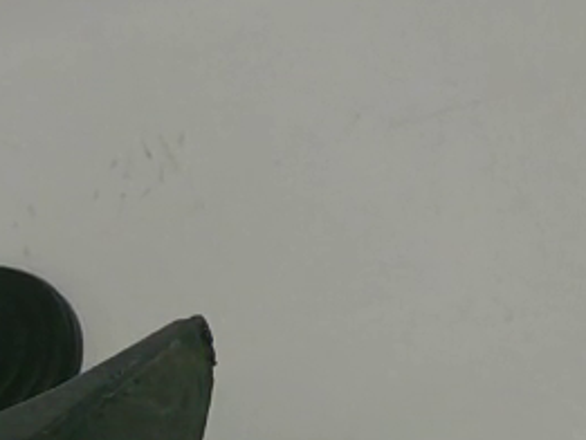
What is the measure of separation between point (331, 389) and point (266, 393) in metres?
0.032

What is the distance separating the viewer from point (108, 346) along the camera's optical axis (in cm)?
46.5

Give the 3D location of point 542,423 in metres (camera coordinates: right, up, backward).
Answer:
(0.115, -0.095, -0.395)

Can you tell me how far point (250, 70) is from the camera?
555 mm

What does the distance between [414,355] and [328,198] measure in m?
0.107

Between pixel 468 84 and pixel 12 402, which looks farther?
pixel 468 84

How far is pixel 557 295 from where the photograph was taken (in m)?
0.430

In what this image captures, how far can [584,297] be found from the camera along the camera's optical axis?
426mm

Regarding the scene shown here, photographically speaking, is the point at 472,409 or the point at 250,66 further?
the point at 250,66

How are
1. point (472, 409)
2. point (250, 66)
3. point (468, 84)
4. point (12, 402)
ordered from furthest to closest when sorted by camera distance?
point (250, 66), point (468, 84), point (12, 402), point (472, 409)

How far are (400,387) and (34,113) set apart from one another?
290mm

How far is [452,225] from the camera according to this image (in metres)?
0.465

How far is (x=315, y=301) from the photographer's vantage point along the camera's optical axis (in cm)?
45.6

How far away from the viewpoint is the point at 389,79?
0.530 meters

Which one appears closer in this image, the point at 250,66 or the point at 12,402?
the point at 12,402

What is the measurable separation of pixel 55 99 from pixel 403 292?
25.7cm

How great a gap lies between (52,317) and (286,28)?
230mm

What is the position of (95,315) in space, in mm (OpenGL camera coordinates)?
(-99, -49, -477)

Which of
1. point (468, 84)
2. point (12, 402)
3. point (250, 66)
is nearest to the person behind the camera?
point (12, 402)

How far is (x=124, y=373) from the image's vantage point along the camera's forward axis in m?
0.122

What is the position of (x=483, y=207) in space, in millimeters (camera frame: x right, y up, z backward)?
(103, 7, -468)

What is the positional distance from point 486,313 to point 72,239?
0.229 m

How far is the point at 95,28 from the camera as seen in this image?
60.1cm
